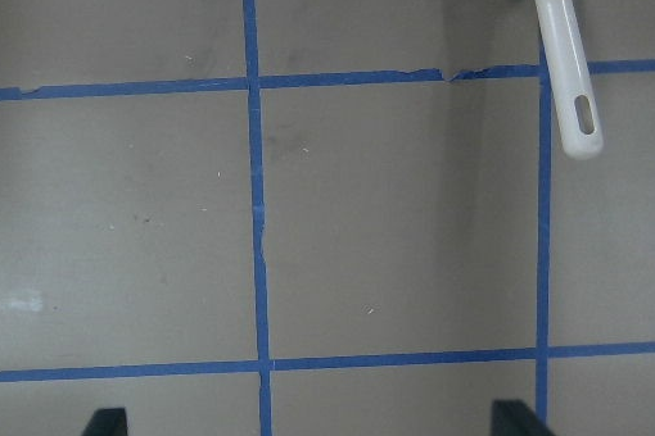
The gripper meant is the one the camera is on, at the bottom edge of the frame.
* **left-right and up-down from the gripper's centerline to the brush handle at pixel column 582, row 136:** right by 0.201 m, up by 0.077 m
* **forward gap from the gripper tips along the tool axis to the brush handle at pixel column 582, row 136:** 0.249 m
